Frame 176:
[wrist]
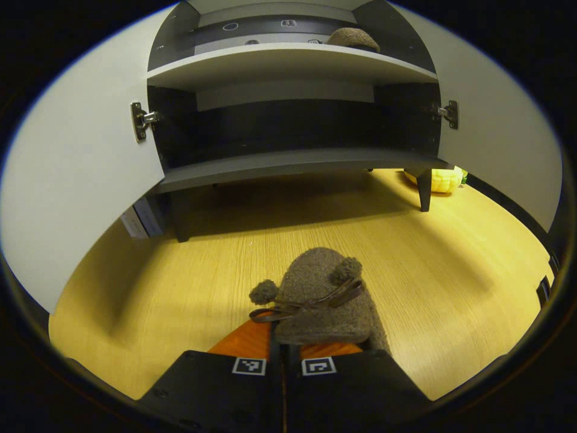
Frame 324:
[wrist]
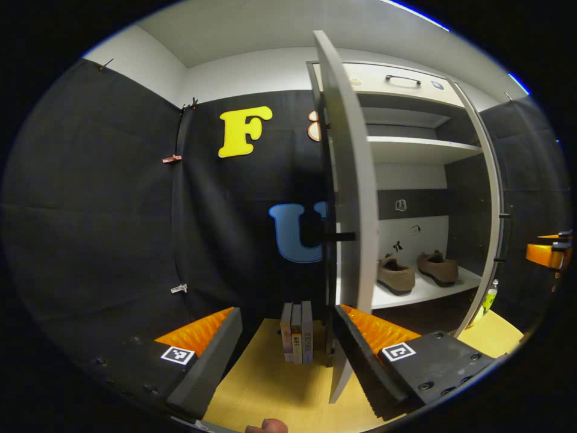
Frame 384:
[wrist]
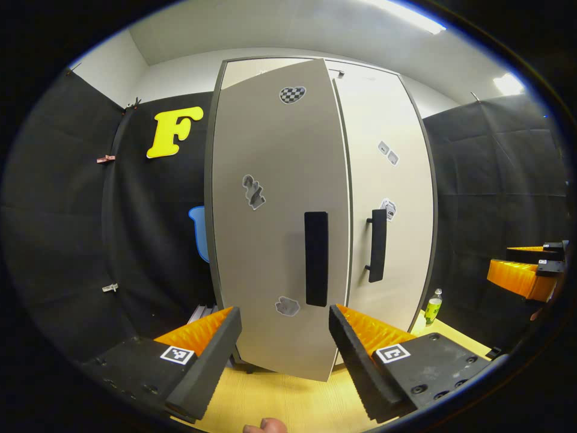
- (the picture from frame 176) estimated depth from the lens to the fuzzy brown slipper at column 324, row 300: 11.2cm.
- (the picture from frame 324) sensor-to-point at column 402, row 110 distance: 46.7cm.
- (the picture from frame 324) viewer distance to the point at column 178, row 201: 84.8cm.
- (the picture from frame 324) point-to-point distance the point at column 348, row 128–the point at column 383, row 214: 58.2cm.
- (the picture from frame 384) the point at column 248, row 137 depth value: 32.3cm.
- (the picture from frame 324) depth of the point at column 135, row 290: 53.4cm.
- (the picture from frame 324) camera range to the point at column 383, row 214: 65.3cm.
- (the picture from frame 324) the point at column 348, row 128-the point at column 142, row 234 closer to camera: The point at column 348, row 128.
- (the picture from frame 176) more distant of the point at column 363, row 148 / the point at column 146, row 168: The point at column 363, row 148.
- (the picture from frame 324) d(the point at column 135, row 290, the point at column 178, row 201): 53.1cm.
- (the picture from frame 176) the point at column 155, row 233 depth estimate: 32.2cm.
